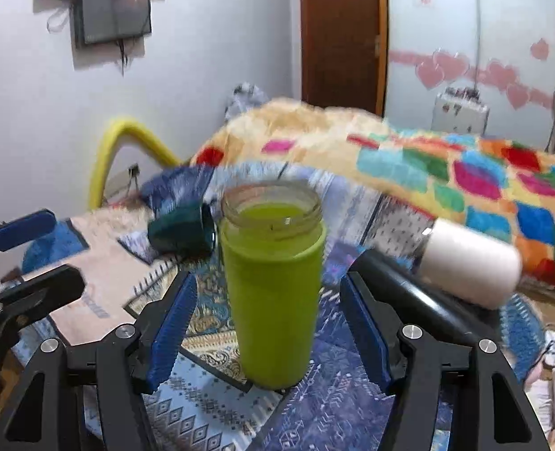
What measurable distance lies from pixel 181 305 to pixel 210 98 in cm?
185.0

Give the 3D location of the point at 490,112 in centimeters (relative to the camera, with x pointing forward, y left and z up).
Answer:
(144.0, -156.6, 78.6)

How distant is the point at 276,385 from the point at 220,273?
17.5 cm

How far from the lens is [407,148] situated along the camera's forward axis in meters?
0.685

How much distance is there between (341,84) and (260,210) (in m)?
2.810

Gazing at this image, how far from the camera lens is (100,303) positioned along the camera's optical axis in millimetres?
293

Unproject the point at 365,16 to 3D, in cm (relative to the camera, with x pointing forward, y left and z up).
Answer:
(195.8, -85.7, 194.6)

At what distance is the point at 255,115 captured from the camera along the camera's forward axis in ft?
2.845

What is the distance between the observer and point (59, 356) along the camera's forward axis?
0.184 feet

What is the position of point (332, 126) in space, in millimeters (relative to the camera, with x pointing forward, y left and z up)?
(861, -184, 325)

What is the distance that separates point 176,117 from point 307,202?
1578 millimetres

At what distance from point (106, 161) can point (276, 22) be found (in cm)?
201.4

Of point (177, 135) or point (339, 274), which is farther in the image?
point (177, 135)

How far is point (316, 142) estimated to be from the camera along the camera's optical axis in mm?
690

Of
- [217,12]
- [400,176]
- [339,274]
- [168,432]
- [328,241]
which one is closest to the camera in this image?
[168,432]

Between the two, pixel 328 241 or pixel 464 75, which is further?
pixel 464 75

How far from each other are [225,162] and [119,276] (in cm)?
51.2

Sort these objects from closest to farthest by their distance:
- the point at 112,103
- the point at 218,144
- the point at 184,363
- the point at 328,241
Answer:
the point at 184,363 → the point at 328,241 → the point at 218,144 → the point at 112,103

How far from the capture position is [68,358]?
2.38 inches

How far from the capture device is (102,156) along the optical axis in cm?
108.4

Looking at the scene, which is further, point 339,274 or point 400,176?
point 400,176

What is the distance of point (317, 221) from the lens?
0.462ft

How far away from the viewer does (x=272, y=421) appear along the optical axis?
0.193 meters
